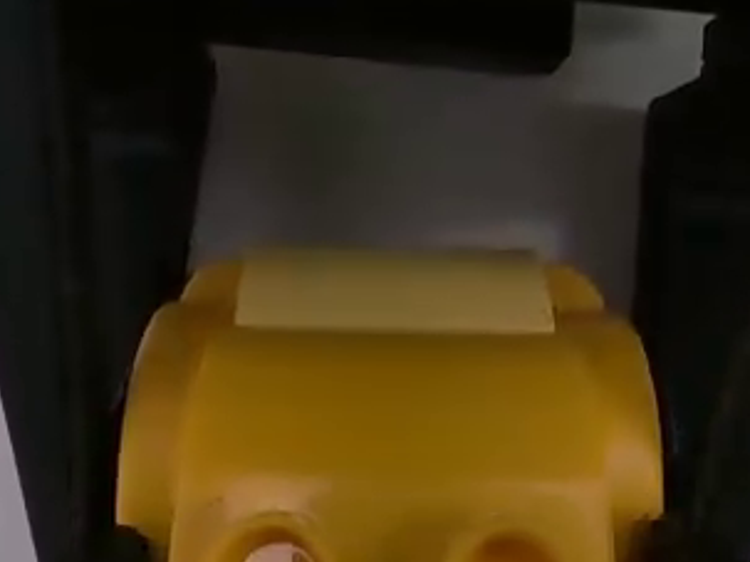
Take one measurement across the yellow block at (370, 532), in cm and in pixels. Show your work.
Physical size: about 4.4 cm
Endpoints: (144, 532), (637, 532)
Apparent size = 637 - 144 = 493 px
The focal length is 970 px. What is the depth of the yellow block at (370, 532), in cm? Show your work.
Depth = focal length * physical size / apparent size = 970 * 4.4 / 493 = 8.7 cm
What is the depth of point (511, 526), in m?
0.079
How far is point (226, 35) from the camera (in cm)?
13.3
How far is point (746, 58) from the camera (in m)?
0.103
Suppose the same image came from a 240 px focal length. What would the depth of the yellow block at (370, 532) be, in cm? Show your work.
Depth = focal length * physical size / apparent size = 240 * 4.4 / 493 = 2.1 cm
